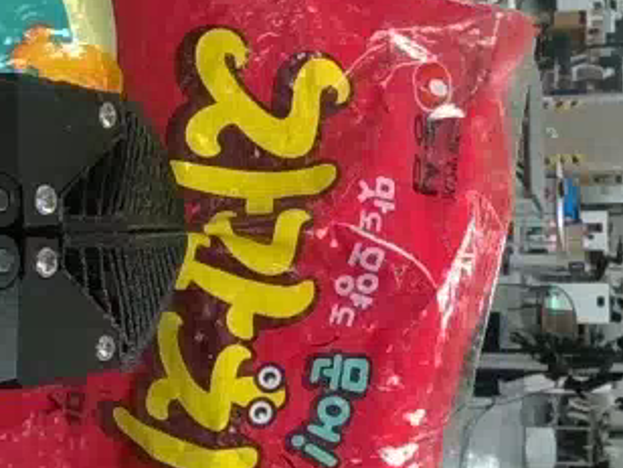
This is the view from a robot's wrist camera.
Input: Camera distance of the spot at (330, 140)? A rough figure will do.
Output: ~17 centimeters
Input: In this picture, how far from the camera is the spot at (199, 65)? A rough figure will do.
Output: ~18 centimeters
Input: need distance the spot at (199, 65) to the spot at (379, 420)
A rough figure will do.
Output: ~9 centimeters
